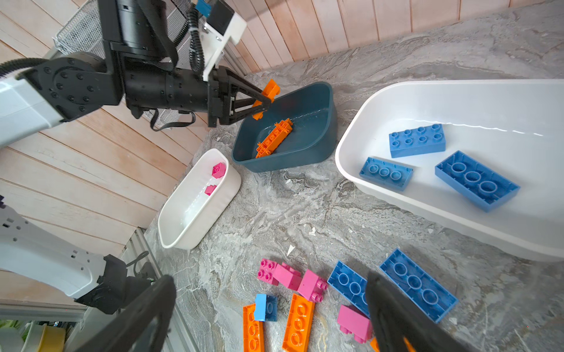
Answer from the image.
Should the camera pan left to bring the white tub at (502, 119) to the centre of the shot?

no

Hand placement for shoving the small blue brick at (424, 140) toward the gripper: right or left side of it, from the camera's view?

right

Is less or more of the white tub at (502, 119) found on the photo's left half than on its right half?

less

